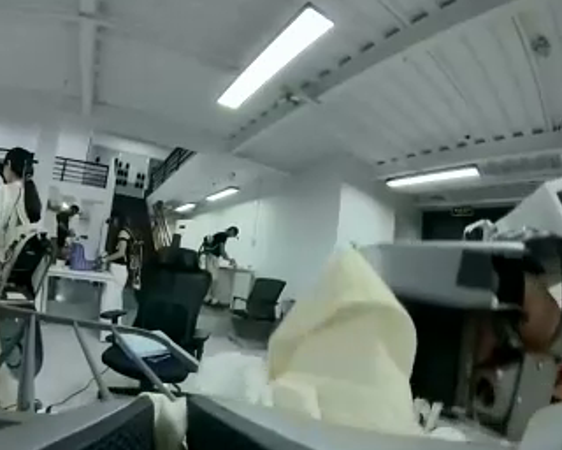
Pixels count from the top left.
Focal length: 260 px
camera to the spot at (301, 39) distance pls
Roughly 159.8 centimeters.
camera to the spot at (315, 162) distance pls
Roughly 439.0 centimeters.
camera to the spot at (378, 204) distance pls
Roughly 444.3 centimeters.
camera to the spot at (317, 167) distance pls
Roughly 432.4 centimeters.
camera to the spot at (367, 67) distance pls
Roughly 211.8 centimeters.
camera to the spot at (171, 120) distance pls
Roughly 334.3 centimeters.
